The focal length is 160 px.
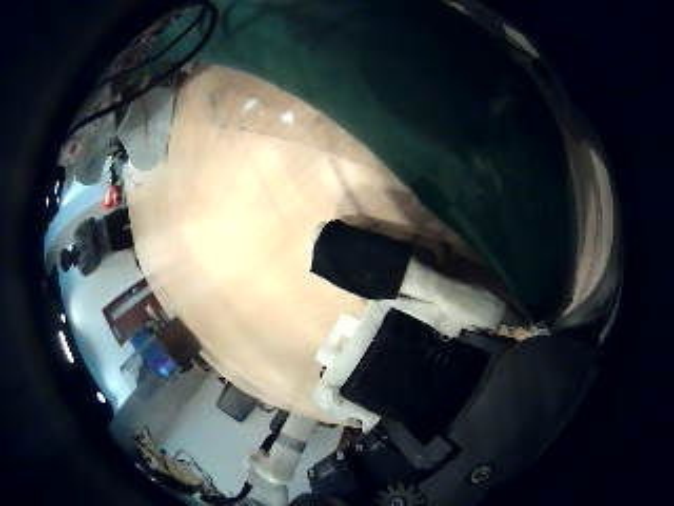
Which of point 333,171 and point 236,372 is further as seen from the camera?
point 236,372

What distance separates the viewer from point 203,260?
96 mm

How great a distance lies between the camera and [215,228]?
0.077 m

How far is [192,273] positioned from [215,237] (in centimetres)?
7.5

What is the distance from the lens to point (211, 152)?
2.29 inches

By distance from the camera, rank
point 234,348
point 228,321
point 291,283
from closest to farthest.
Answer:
point 291,283
point 228,321
point 234,348

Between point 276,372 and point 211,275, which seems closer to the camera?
point 211,275

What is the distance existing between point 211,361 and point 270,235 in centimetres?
62.4

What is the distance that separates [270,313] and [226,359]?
269mm

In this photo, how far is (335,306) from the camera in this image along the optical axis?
0.069 metres

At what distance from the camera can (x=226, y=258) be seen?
8.3 centimetres

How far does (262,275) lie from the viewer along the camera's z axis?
3.04 inches

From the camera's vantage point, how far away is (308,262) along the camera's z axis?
6.4 centimetres

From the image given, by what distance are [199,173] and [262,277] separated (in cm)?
6.9

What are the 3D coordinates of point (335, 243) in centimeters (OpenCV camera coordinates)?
(0.1, -0.1, 3.9)

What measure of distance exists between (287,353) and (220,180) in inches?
4.84

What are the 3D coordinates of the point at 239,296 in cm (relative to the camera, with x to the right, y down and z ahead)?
(-6.2, 3.1, 9.5)

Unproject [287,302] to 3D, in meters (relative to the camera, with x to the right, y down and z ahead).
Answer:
(-0.023, 0.028, 0.079)

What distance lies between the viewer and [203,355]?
401mm

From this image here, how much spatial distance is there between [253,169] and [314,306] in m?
0.066

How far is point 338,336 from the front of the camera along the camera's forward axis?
0.076 m

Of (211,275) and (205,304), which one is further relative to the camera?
(205,304)

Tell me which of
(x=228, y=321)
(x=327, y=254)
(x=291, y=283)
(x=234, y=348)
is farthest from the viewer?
(x=234, y=348)
